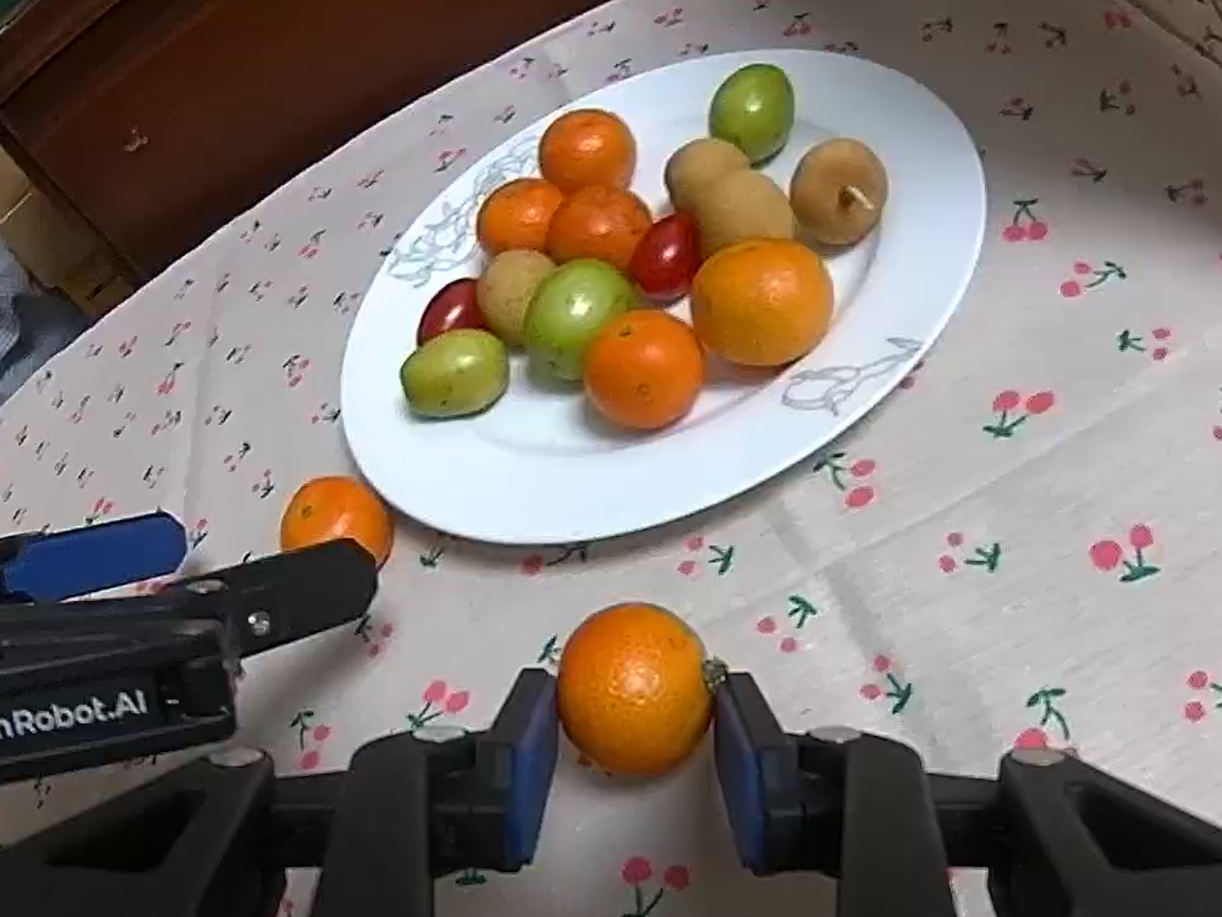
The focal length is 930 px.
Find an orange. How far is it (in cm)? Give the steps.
Location: (632, 662)
Endpoints: (634, 602), (634, 775)
Size in the image = 775 − 602 = 173 px
Physical size ≈ 2.8 cm
Distance from the camera = focal length × physical size ÷ size in the image = 930 × 2.8 ÷ 173 = 15.1 cm
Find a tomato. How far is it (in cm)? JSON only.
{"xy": [667, 251], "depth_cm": 25.4}
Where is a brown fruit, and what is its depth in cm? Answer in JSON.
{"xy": [841, 178], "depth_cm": 23.3}
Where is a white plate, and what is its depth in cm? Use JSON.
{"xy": [535, 471], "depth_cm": 24.1}
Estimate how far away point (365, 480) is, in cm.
28.2
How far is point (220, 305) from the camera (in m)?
0.394
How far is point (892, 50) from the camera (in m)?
0.306
